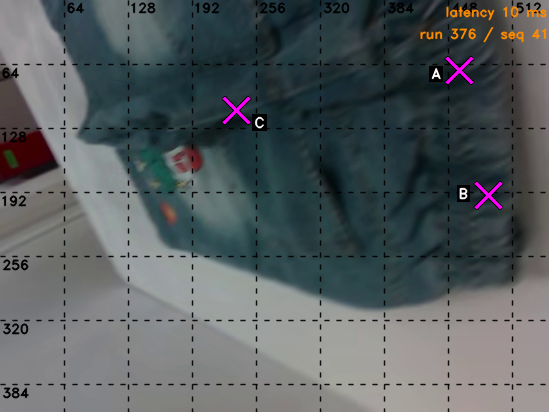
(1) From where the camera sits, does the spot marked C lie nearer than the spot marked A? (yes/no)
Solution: no
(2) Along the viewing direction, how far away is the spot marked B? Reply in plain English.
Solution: From the viewpoint of this photo, the spot marked B is 25.3 cm away.
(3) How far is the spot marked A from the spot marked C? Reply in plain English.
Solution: distance from the spot marked A to the spot marked C is roughly 16.5 cm
